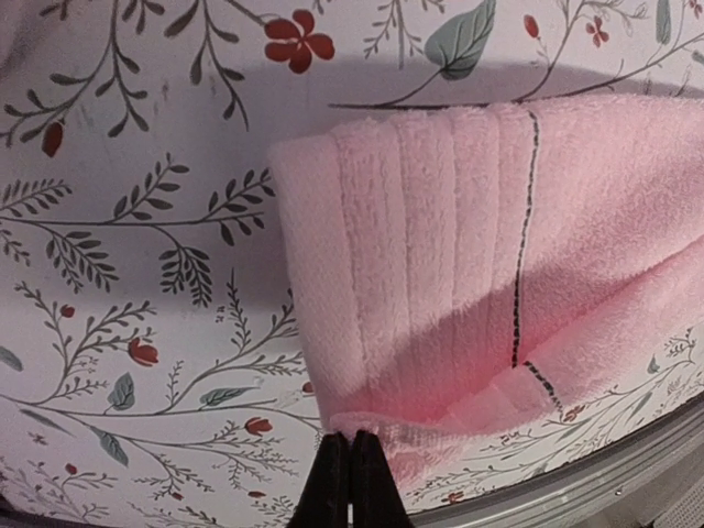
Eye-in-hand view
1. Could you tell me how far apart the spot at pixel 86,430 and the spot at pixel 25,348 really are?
~4.9 centimeters
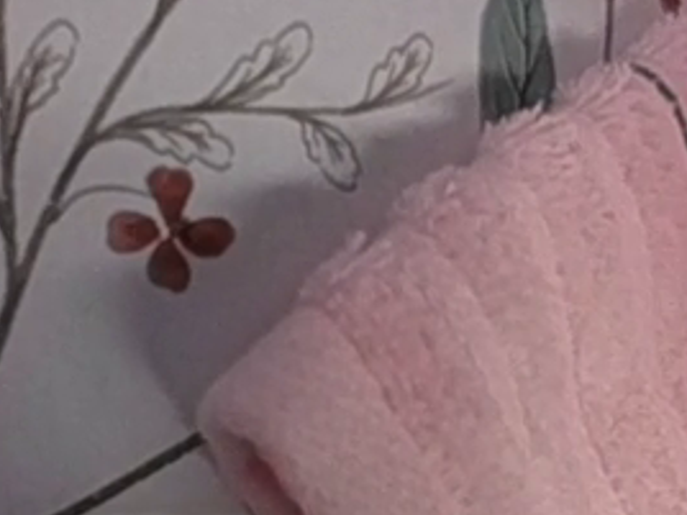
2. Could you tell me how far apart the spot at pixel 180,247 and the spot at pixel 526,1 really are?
~5.7 centimeters
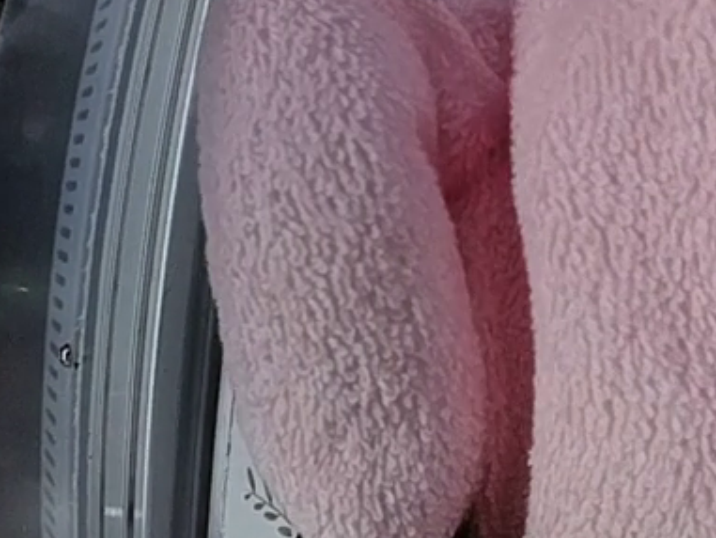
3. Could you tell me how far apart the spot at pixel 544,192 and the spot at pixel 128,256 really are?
~18.3 centimeters
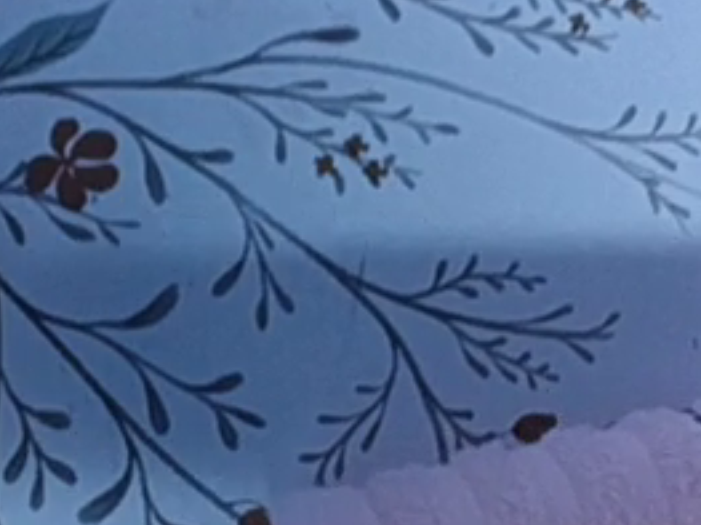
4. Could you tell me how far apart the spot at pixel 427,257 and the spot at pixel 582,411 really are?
~4.2 centimeters
